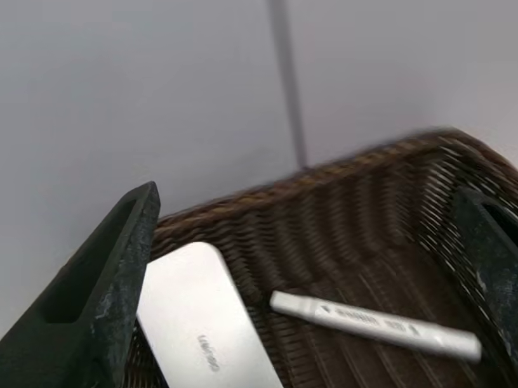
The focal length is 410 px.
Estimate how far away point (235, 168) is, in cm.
25.7
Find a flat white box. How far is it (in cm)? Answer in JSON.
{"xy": [213, 355], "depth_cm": 23.7}
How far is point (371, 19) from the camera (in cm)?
21.0
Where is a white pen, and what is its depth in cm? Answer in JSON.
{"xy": [376, 324], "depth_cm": 27.9}
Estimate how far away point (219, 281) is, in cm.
24.7
